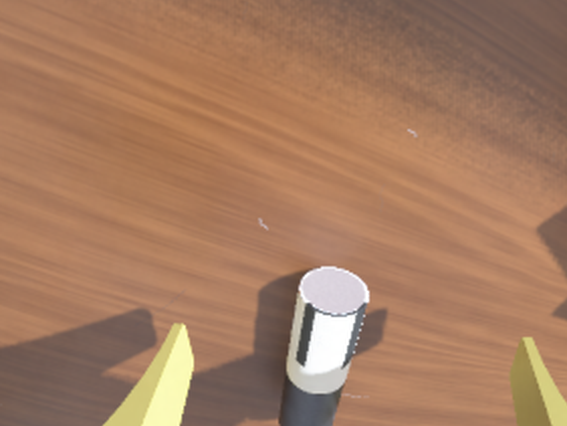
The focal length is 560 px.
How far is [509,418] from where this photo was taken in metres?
0.223

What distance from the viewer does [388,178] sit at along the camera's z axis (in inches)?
5.35

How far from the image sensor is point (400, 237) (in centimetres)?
14.8

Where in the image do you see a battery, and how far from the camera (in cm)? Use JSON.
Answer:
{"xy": [319, 352], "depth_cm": 14.6}

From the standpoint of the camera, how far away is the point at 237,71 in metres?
0.115
